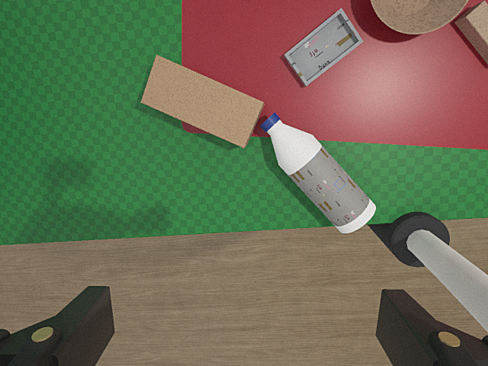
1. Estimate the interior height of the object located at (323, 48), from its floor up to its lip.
Approx. 0.011 metres.
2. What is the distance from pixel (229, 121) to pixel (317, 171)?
Approx. 0.143 metres.
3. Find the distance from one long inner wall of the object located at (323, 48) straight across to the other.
Approx. 0.047 metres.
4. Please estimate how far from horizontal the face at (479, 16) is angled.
Approx. 0 degrees.
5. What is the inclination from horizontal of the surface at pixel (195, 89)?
Approx. 0 degrees.
